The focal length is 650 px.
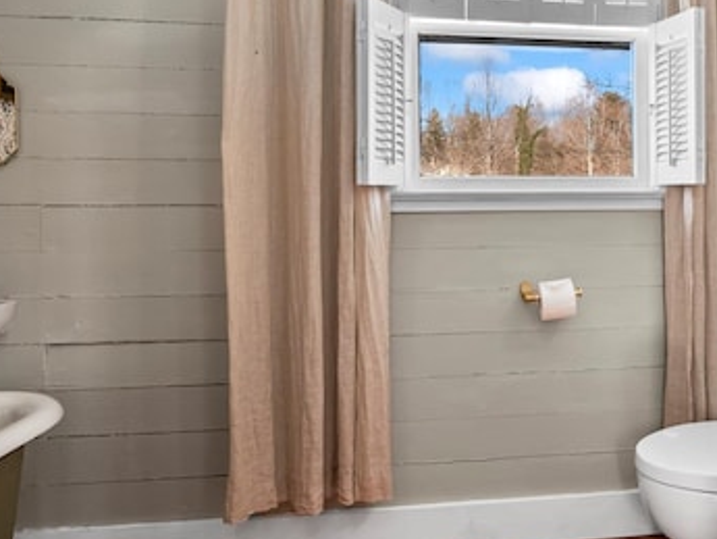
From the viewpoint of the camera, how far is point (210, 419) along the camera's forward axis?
2085mm

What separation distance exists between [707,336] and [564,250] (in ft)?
1.68

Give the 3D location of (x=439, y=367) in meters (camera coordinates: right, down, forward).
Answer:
(0.26, 0.30, 2.07)

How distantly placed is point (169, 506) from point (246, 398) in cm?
45

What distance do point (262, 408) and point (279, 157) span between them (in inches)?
28.4

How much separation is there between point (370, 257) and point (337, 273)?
0.35 ft

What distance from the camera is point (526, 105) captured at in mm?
2046

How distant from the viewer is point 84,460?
2102 mm

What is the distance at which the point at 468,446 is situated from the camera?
2.10 metres

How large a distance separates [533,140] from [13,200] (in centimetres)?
157

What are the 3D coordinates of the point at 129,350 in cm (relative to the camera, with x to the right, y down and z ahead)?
(-66, 22, 206)

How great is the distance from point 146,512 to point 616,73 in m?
2.01

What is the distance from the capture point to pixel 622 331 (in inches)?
81.0

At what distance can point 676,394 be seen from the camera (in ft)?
6.56

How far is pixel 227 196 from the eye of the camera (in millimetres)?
1850

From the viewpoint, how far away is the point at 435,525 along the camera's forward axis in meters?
2.11

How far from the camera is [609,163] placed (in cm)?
205

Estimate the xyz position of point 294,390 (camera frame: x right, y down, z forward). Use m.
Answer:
(-0.17, 0.33, 1.95)
